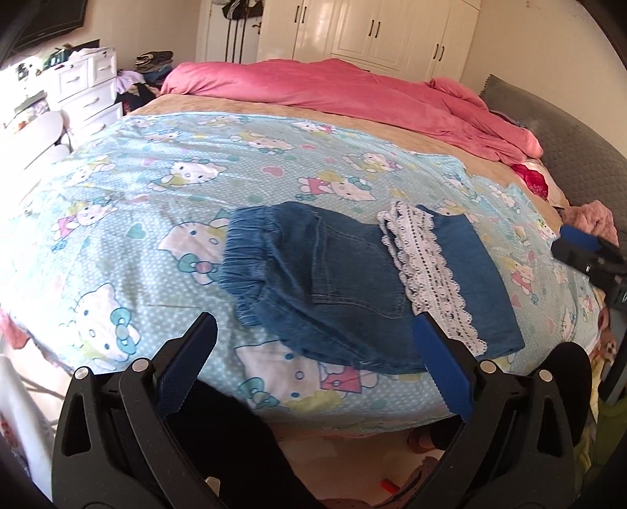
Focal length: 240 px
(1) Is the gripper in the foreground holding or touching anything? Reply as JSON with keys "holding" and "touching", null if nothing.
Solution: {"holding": null, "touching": null}
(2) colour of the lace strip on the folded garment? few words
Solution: white or off-white
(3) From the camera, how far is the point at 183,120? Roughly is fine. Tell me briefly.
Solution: The scene depth at the point at 183,120 is 49 cm.
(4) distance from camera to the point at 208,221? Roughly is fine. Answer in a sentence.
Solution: The point at 208,221 has a depth from the camera of 26 cm.
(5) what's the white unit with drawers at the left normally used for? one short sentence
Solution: It's used for storing clothes and other small belongings.
